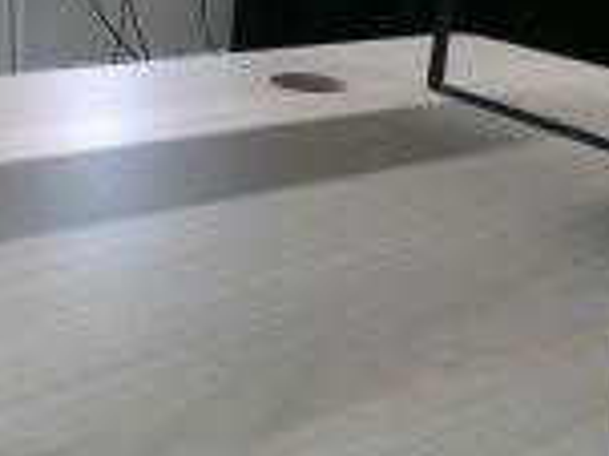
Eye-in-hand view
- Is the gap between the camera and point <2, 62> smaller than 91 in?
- yep
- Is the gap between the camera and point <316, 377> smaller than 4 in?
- nope
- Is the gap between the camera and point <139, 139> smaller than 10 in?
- nope
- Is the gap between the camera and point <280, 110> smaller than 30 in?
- yep
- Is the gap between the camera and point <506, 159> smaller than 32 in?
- yep
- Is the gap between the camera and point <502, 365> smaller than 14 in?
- yep
